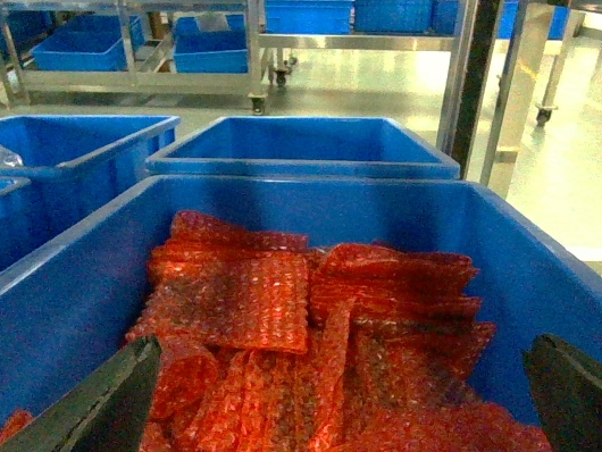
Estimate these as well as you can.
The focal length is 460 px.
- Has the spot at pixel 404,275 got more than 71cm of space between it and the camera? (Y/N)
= N
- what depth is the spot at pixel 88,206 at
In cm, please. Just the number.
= 57.6
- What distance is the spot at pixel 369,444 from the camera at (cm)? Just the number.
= 23.5
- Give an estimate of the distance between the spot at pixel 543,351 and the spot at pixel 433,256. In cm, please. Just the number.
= 32.9
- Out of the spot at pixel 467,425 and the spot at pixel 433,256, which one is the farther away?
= spot at pixel 433,256
